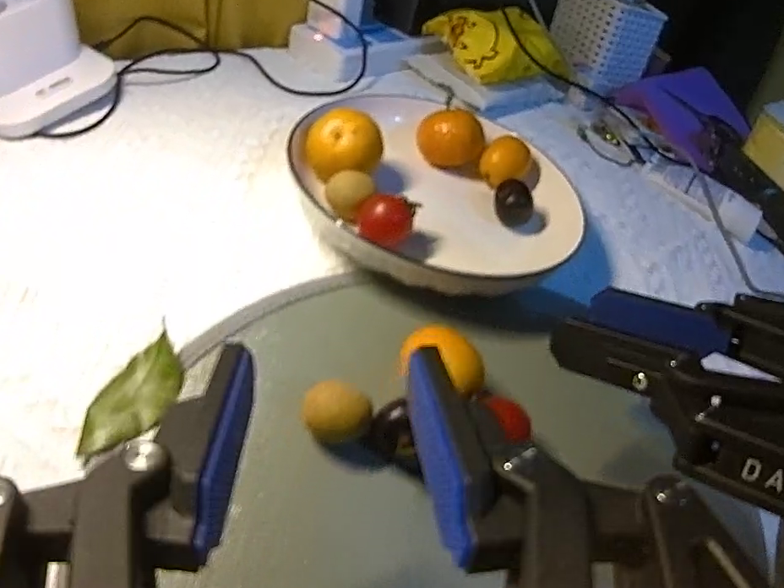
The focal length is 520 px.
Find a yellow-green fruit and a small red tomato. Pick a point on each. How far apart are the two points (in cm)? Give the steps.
Yellow-green fruit: pixel (336, 412), depth ≈ 17.4 cm
Small red tomato: pixel (383, 218), depth ≈ 24.9 cm
Gap across the image ≈ 7.4 cm
Depth gap = 24.9 - 17.4 = 7.5 cm
Total distance = sqrt(gap across the image^2 + depth gap^2) = sqrt(7.4^2 + 7.5^2) = 10.5 cm
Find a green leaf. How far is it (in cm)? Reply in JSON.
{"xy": [134, 401], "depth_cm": 18.2}
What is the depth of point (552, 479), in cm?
6.9
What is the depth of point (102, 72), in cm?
33.0
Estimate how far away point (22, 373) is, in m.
0.180
